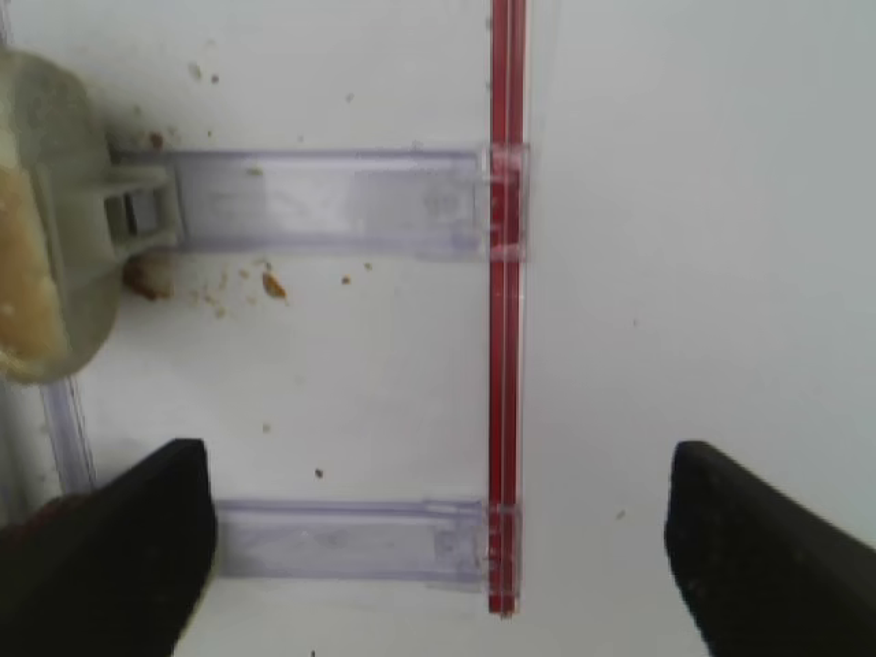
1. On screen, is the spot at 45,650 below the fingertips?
Yes.
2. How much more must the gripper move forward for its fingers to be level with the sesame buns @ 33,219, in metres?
Something like 0.048 m.
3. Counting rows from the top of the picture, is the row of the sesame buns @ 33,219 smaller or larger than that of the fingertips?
The row number is smaller for the sesame buns @ 33,219.
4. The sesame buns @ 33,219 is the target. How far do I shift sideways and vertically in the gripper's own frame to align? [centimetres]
Shift 9.0 cm to the left and 3.8 cm up.
